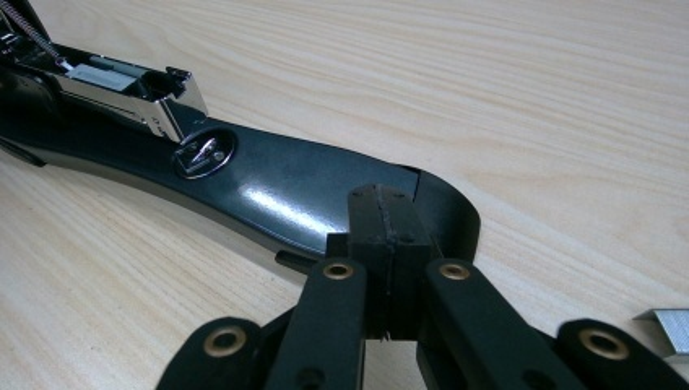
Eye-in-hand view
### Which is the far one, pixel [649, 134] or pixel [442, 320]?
Pixel [649, 134] sits farther back.

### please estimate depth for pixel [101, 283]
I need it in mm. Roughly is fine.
Around 127mm.

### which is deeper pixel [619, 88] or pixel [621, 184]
The more distant is pixel [619, 88].

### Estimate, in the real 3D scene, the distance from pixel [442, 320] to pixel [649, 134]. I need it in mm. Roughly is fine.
It's about 158mm.

